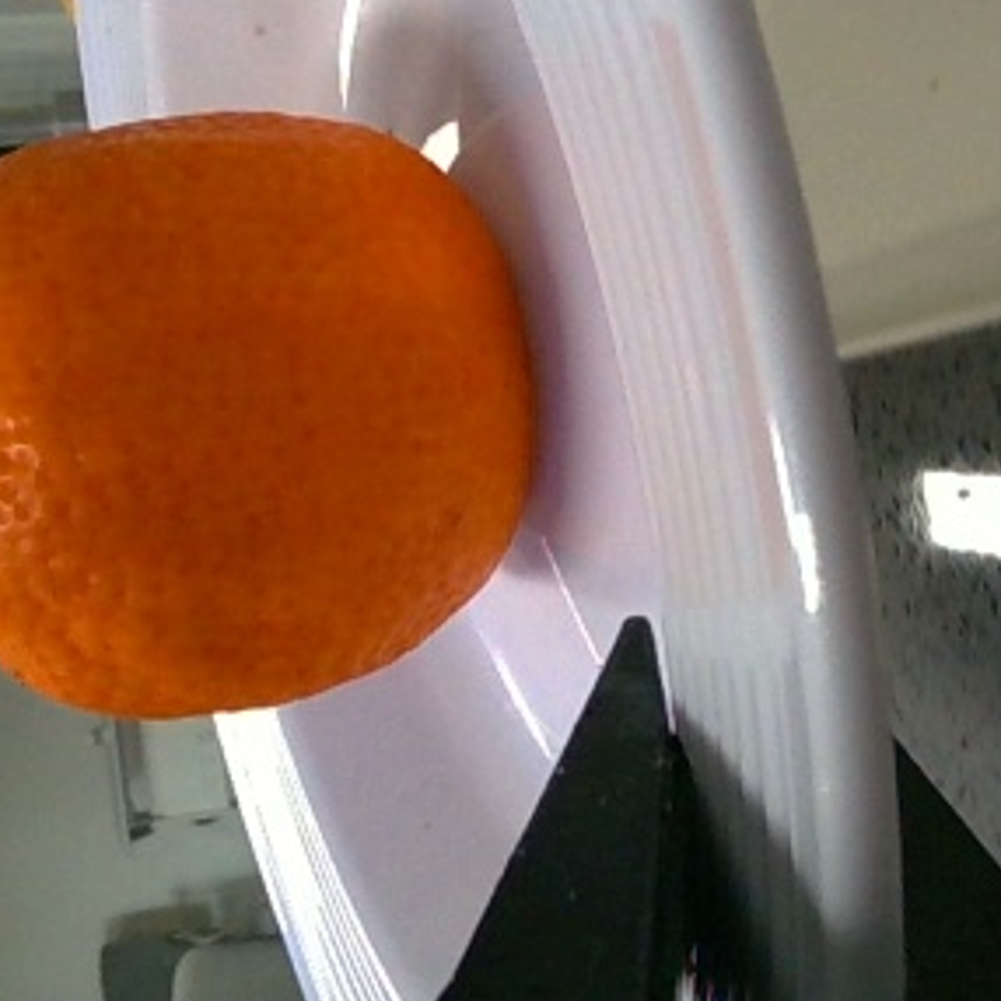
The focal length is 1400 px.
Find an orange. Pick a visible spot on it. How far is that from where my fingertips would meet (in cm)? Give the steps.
Where the fingertips would meet: at (672, 658), depth ≈ 10.0 cm
Orange: at (215, 400), depth ≈ 13.2 cm
Forward = object depth − fingertip depth = 13.2 − 10.0 = 3.2 cm
Right of the fingertips ≈ -4.1 cm
Down from the fingertips ≈ -1.7 cm
Distance = √(forward² + right² + down²) = √(3.2² + (-4.1)² + (-1.7)²) = 5.5 cm
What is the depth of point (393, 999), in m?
0.184
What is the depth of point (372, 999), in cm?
18.9
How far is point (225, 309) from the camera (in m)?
0.135
